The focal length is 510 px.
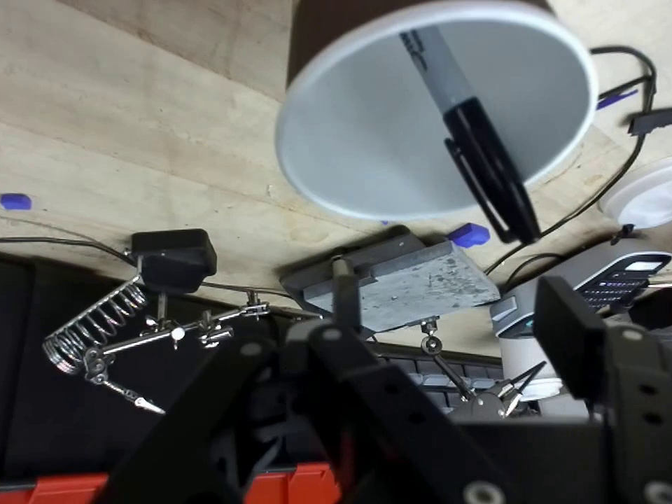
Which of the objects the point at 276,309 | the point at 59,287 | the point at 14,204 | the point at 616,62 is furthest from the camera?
the point at 276,309

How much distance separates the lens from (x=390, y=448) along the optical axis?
0.082m

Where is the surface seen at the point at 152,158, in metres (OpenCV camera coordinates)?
(-0.112, -0.057, 0.319)

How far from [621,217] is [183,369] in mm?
393

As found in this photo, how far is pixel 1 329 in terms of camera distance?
367 millimetres

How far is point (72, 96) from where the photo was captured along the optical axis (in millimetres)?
266

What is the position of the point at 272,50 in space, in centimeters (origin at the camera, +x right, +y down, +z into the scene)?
(-3.0, -9.7, 24.8)

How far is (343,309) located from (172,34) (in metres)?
0.166

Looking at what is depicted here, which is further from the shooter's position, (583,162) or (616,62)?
(583,162)

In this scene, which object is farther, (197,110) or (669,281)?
(669,281)

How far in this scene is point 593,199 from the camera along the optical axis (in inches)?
16.79

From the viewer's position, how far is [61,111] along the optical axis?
10.80 inches

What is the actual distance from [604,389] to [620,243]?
43.9 centimetres

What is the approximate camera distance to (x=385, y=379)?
0.099 metres

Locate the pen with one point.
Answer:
(470, 115)

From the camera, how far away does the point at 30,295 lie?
38.9cm

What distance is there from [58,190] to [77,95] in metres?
0.096

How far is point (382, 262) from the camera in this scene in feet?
1.526
